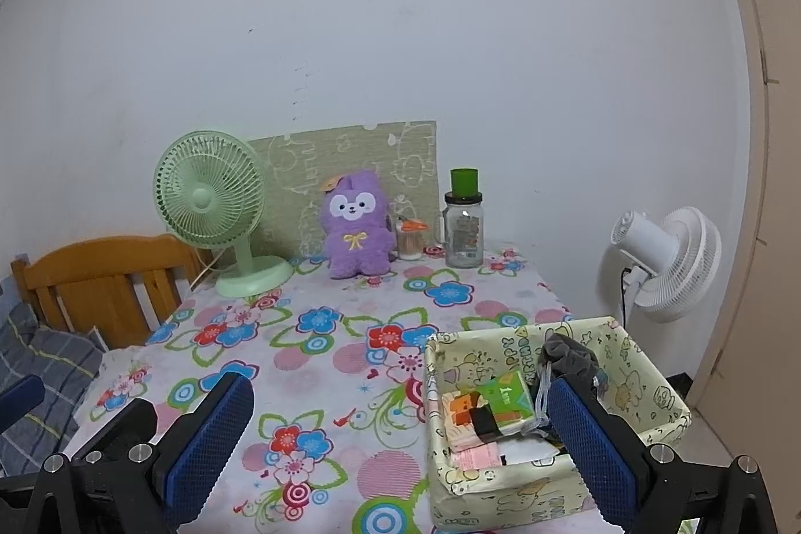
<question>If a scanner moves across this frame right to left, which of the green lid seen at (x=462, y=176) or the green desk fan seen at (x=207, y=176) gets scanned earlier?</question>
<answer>The green lid</answer>
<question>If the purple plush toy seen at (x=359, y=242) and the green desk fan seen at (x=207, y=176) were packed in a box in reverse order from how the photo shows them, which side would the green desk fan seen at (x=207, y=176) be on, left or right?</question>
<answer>Right</answer>
